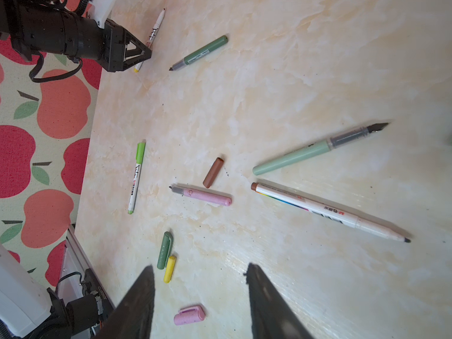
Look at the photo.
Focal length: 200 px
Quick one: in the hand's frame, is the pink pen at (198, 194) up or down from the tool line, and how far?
down: 8.1 centimeters
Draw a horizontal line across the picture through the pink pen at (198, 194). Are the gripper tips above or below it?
below
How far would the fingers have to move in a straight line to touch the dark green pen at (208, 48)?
about 28.8 centimeters
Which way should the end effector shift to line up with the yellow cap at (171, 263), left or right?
left
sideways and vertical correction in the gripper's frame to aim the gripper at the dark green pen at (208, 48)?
right: 1.5 centimeters, then up: 9.5 centimeters
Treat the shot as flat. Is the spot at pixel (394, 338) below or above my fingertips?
below
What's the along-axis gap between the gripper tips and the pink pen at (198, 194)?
about 17.4 centimeters
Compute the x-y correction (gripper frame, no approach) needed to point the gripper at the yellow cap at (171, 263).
left: 4.5 centimeters, then down: 18.9 centimeters
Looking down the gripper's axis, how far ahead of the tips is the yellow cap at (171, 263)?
about 15.2 centimeters
